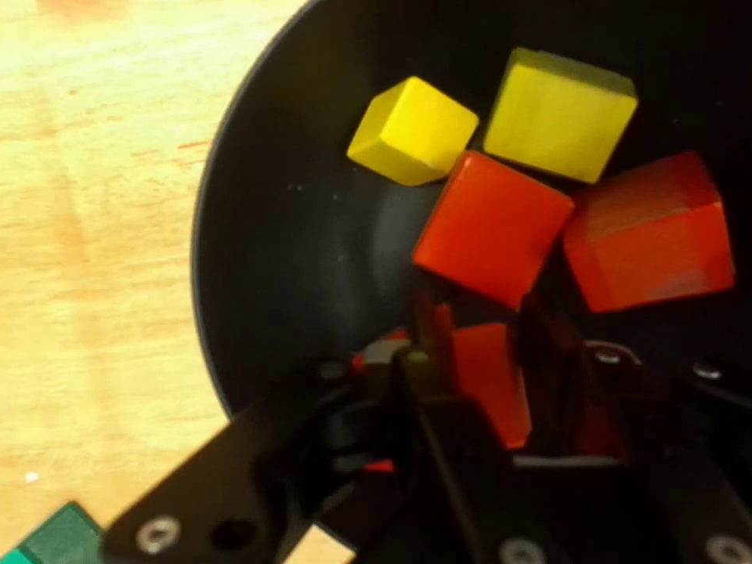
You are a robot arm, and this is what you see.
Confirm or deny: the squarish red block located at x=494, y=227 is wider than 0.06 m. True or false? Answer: False.
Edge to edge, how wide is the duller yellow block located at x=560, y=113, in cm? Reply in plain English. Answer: From the image, the width of the duller yellow block located at x=560, y=113 is estimated at 3.7 cm.
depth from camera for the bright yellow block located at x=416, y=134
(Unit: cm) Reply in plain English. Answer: The range from the camera to the bright yellow block located at x=416, y=134 is 16.2 cm.
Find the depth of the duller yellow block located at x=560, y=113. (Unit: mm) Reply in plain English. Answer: In this image, the depth of the duller yellow block located at x=560, y=113 is roughly 161 mm.
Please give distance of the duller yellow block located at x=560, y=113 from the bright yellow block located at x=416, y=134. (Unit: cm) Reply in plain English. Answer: Measured in 3D, the distance from the duller yellow block located at x=560, y=113 to the bright yellow block located at x=416, y=134 is 4.1 cm.
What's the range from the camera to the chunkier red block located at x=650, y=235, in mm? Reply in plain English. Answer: The distance between the lens and the chunkier red block located at x=650, y=235 is 157 mm.
